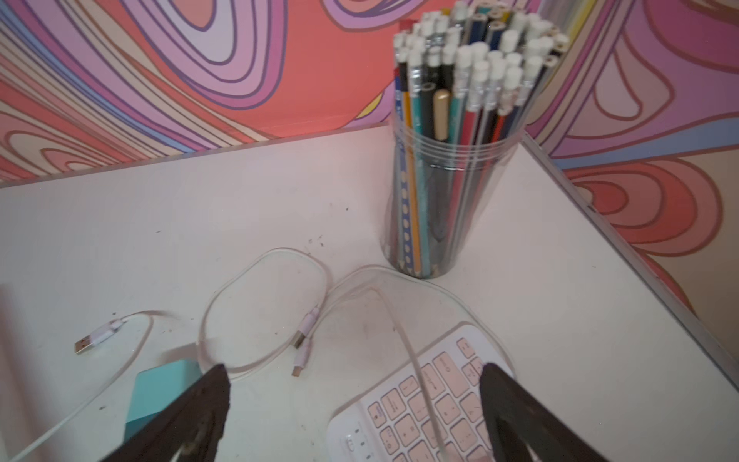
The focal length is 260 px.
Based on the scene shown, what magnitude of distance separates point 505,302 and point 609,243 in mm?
150

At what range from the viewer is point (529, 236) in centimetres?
28.5

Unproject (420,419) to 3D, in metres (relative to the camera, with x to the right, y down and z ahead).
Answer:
(0.048, 0.133, 0.195)

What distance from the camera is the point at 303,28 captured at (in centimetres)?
33.2

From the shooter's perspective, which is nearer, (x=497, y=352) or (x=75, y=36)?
(x=497, y=352)

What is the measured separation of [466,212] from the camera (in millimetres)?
189

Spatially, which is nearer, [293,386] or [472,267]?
[293,386]

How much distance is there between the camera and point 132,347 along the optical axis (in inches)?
9.30

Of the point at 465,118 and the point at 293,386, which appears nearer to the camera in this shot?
the point at 465,118

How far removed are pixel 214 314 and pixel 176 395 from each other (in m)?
0.07

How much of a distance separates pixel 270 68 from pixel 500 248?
1.200ft

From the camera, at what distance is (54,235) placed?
1.023 feet

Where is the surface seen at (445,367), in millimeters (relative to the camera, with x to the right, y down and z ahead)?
(74, 106, 215)

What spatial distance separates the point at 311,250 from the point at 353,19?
28.3 cm

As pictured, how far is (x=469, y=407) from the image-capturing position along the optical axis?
19.8 cm

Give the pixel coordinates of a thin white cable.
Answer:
[414,360]

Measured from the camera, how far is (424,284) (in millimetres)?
257

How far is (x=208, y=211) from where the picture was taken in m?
0.32
